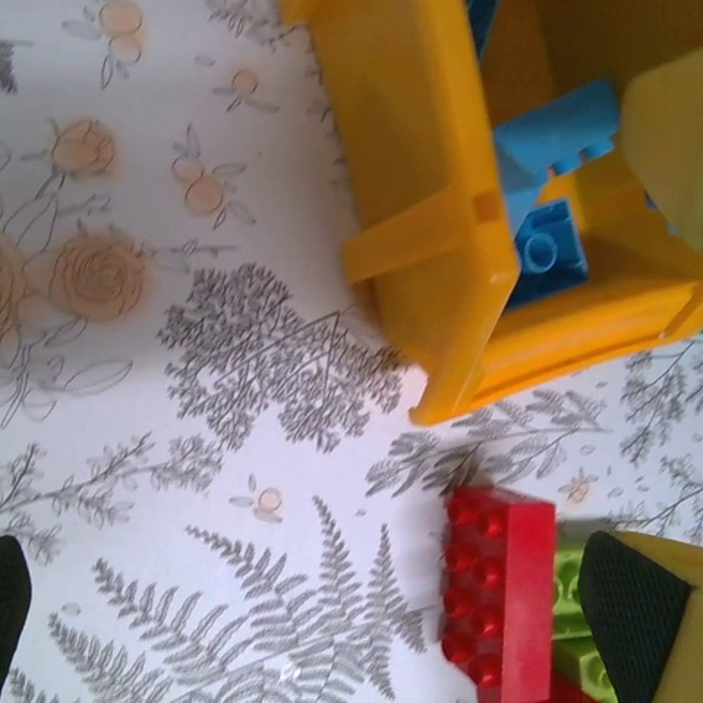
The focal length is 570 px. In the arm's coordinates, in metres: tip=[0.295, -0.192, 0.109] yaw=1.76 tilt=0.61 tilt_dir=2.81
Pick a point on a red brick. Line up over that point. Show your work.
Red brick: pixel (495, 601)
Where the gripper would land: (205, 479)
Error right in the picture ≈ 0.089 m
Error up in the picture ≈ -0.040 m
Picture right, in the arm's axes = (cos(yaw), sin(yaw)) = (cos(1.76), sin(1.76)) = (-0.188, 0.982)
Picture up, in the arm's axes = (-sin(yaw), cos(yaw)) = (-0.982, -0.188)
Move = error right * picture right + error up * picture up = 0.089 * (-0.188, 0.982) + (-0.040) * (-0.982, -0.188) = (0.023, 0.095) m
Goal = tip + move = (0.295, -0.192) + (0.023, 0.095) = (0.318, -0.097) m
Length of the move = sqrt(0.023^2 + 0.095^2) = 0.098 m
Lined up to begin with (within 0.02 m)? 0.098 >= 0.02, so no
